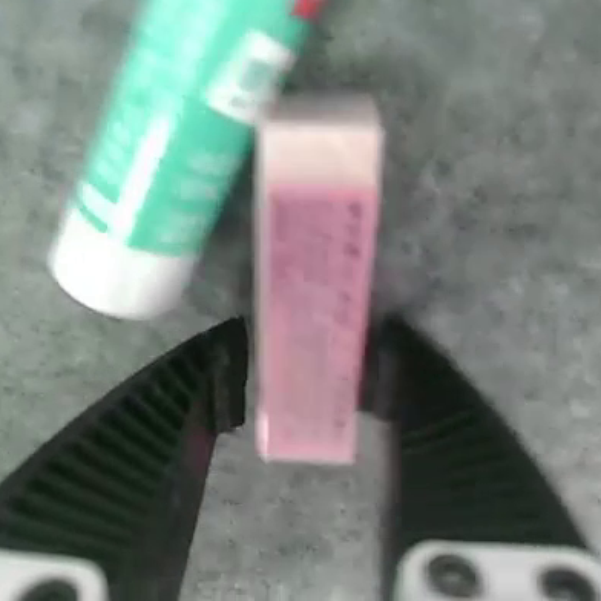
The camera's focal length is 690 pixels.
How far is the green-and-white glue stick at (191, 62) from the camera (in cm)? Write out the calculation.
True size ≈ 2.1 cm
Edge pixels: (131, 32), (271, 102)
Size in the image = √((271 - 131)² + (102 - 32)²) = 157 px
Depth = focal length · true size / size in the image = 690 · 2.1 / 157 = 9.2 cm
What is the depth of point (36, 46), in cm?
10.0
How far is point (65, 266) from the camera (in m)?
0.107
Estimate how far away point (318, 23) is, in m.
0.095
